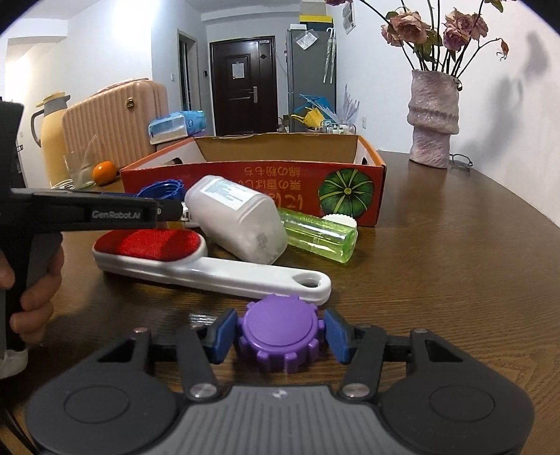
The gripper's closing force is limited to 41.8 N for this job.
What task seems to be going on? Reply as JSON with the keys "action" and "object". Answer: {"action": "grasp", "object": "purple ridged cap"}
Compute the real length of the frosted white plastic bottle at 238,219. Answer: 10.0 centimetres
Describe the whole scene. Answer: A black gripper reaches over a dark tabletop holding several small items, including a purple ridged cap, a white-handled brush with a red pad, a whitish container and a green one. Behind them is a red box-like tray, with a vase of dried-looking flowers and a peach-coloured case further back. White walls and a dark door are visible in the background.
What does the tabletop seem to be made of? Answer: Dark brown wood
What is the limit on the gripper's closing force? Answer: 41.8 N
